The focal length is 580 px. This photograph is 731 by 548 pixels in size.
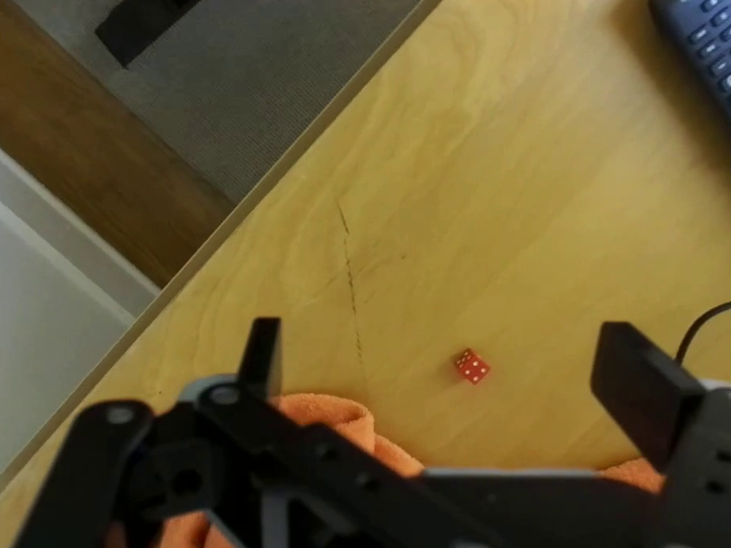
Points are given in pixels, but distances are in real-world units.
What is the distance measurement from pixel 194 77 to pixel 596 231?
897 millimetres

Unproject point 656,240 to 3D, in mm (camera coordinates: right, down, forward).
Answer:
(186, -22, 389)

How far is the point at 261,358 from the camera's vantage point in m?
0.130

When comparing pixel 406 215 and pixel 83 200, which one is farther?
pixel 83 200

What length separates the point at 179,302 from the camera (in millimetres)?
369

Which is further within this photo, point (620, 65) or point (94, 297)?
point (94, 297)

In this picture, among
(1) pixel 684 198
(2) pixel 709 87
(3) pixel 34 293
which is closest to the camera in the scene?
(2) pixel 709 87

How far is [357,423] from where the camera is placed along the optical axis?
36.3 centimetres

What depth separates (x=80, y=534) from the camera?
0.077m

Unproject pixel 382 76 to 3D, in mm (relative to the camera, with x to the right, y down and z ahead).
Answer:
(10, -119, 355)

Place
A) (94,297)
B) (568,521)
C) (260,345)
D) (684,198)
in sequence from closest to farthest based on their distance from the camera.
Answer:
(568,521)
(260,345)
(684,198)
(94,297)

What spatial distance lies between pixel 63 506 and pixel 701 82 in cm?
39.1

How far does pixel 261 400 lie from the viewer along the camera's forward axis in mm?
113

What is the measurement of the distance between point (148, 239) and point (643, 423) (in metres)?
1.106

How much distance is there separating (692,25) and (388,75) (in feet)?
0.560

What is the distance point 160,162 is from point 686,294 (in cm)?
95.3

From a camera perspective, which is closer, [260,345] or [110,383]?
[260,345]

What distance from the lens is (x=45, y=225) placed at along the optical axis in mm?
982

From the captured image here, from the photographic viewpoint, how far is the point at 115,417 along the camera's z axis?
0.101m

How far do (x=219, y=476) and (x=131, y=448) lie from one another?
24 mm

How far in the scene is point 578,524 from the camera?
0.087m

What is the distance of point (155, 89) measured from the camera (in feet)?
3.516

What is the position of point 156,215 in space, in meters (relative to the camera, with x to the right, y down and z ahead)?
(-0.409, -0.114, 1.117)
